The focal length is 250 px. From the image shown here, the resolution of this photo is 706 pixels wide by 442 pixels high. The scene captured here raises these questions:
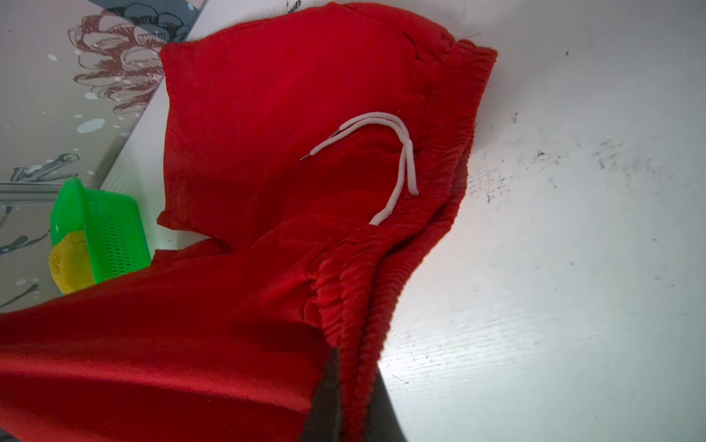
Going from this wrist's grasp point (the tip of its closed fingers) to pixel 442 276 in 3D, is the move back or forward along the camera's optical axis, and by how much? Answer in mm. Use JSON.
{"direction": "forward", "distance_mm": 146}

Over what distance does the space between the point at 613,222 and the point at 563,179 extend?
0.042 m

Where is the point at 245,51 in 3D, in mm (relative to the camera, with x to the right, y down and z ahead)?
(-139, -203, 323)

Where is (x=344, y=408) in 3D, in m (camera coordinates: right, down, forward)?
(-0.002, 0.051, 0.071)

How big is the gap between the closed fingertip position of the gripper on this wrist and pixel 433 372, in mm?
202

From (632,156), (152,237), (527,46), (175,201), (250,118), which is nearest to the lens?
(632,156)

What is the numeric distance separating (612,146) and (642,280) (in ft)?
0.297

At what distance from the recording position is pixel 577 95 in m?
0.182

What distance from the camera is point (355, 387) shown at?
0.076m

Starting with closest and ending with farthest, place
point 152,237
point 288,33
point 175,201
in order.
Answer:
point 288,33, point 175,201, point 152,237

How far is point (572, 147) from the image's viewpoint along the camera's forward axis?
18.5 centimetres

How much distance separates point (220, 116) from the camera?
36.4cm

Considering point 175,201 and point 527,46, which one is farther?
point 175,201

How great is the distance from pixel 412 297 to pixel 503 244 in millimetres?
98

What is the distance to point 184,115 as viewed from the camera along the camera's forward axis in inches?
15.99

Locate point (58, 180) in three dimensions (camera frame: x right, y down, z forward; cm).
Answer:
(-77.8, -9.1, 65.4)

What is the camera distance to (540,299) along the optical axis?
0.663 ft

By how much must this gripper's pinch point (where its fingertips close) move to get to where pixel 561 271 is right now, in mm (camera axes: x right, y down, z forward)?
(166, -11, 100)

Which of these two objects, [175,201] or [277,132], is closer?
[277,132]

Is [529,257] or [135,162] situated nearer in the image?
[529,257]

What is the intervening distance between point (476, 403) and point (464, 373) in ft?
0.086

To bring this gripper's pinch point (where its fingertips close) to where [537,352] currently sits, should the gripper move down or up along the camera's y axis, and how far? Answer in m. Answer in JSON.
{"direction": "down", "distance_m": 0.055}

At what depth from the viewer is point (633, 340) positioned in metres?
0.176

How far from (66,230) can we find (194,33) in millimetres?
568

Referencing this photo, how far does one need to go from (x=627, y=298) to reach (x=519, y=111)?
15.0 cm

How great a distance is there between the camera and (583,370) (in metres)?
0.191

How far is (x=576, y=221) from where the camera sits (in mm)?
188
